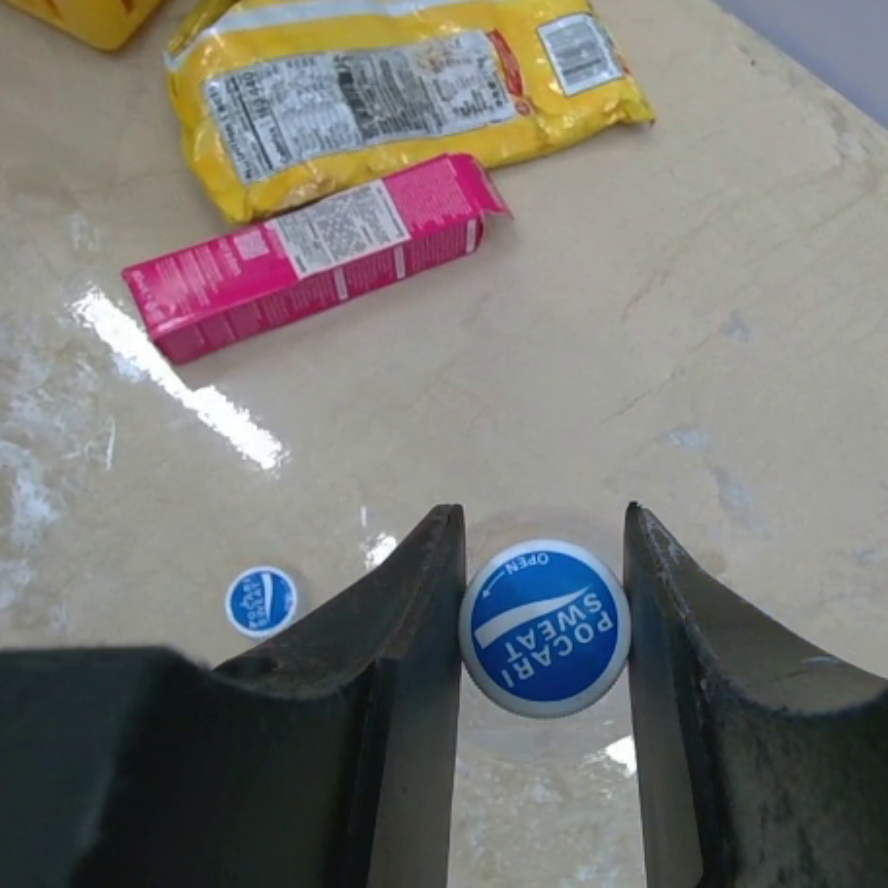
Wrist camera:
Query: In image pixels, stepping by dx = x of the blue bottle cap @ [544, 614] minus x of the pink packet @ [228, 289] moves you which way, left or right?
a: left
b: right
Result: b
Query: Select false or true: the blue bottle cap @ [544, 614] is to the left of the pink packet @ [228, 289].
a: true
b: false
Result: b
